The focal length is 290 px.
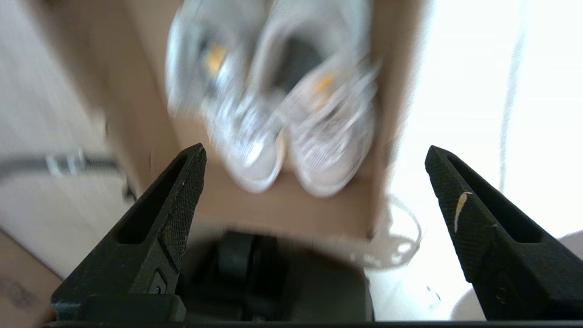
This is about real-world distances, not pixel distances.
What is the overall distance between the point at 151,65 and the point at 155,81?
0.92 inches

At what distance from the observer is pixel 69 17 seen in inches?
11.38

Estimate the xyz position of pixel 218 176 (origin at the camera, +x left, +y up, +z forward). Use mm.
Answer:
(115, -17, 457)

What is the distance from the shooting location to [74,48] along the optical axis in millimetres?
300

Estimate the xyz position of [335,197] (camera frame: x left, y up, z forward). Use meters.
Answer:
(-0.060, -0.045, 0.416)

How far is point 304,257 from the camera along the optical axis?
59.3cm

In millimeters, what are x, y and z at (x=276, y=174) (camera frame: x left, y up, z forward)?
(24, -14, 433)

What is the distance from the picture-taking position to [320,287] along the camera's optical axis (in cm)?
54.3

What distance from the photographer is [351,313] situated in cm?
53.0

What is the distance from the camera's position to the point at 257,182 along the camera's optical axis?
0.43 meters

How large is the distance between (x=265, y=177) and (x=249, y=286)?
18.7 centimetres

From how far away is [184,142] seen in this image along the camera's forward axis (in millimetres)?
485

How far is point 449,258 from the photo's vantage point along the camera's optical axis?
0.56 m

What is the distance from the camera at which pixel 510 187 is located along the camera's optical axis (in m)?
0.46

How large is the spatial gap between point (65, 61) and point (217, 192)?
235mm
